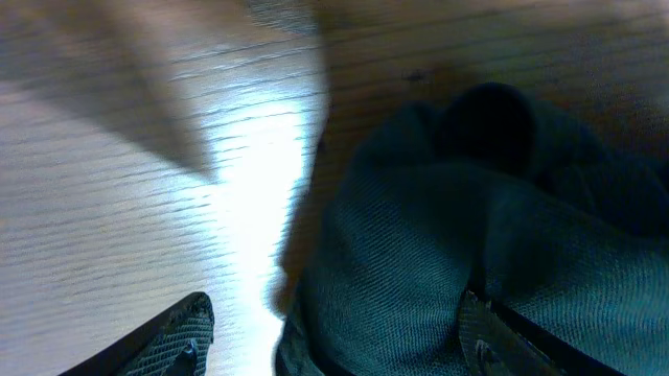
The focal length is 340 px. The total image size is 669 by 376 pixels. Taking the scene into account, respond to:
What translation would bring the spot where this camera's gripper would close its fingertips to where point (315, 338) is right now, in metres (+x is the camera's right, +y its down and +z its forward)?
(-0.006, 0.013, 0.009)

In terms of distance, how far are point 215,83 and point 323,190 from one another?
5.1cm

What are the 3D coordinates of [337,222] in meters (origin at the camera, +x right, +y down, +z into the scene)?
(0.000, 0.010, 0.096)

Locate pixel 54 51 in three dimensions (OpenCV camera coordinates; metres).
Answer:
(-0.071, -0.035, 0.085)

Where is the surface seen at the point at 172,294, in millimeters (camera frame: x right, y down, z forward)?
(-67, 43, 138)

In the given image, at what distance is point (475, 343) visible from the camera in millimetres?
87

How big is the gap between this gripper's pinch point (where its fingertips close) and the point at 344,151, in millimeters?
51

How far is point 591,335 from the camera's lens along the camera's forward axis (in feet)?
0.28

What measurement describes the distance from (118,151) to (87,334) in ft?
0.30

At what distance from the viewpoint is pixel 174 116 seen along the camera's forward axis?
0.10 metres

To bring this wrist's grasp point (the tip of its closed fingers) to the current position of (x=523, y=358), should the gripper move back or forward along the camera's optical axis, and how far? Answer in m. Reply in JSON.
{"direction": "back", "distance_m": 0.029}

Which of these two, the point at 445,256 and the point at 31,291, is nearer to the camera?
the point at 445,256

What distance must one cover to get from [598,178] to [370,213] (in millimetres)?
70

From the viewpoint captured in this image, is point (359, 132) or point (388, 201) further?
point (359, 132)

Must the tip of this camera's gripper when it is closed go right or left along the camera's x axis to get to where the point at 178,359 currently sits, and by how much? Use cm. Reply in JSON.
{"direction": "left", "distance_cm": 3.7}

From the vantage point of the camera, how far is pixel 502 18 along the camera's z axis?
0.10 meters

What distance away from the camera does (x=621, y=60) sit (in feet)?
0.39

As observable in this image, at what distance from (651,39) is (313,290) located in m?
0.14

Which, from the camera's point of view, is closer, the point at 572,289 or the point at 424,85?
the point at 572,289

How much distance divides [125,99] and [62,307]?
0.09 metres

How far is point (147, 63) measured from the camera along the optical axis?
0.297 ft

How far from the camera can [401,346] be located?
0.09 metres

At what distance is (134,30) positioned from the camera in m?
0.09

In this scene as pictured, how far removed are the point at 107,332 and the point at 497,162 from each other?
0.17 meters

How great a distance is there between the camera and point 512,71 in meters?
0.11
